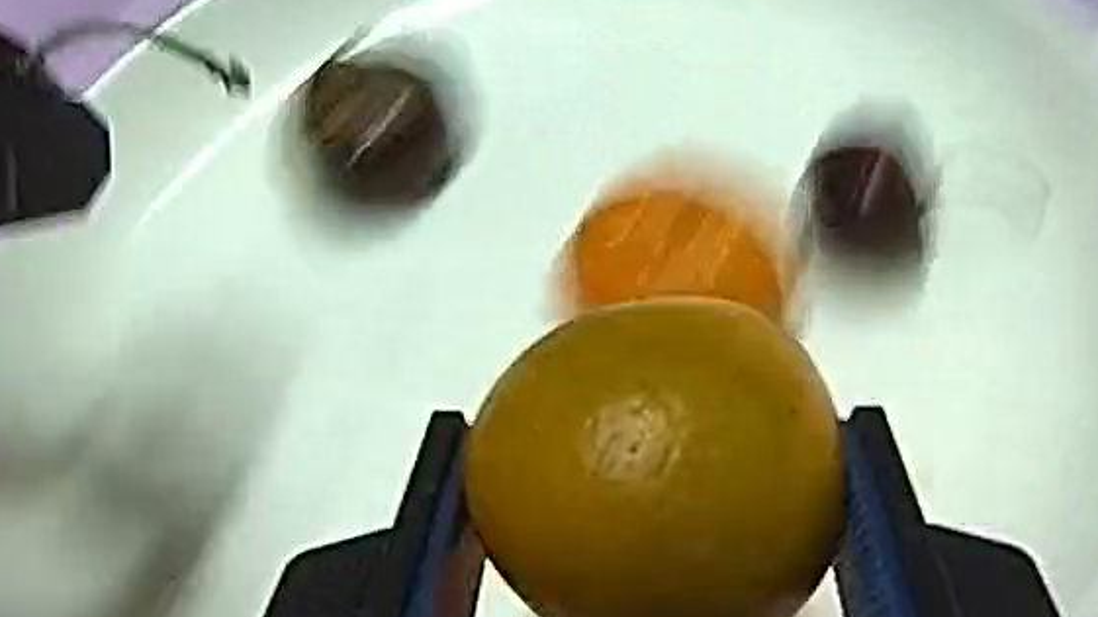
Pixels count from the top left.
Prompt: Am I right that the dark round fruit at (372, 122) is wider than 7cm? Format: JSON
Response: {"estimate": false}

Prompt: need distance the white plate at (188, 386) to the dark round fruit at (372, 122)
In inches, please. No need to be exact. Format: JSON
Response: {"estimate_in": 3}

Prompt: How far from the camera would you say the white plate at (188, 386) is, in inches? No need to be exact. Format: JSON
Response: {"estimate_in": 10}

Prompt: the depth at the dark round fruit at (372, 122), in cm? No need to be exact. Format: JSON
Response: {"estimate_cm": 26}

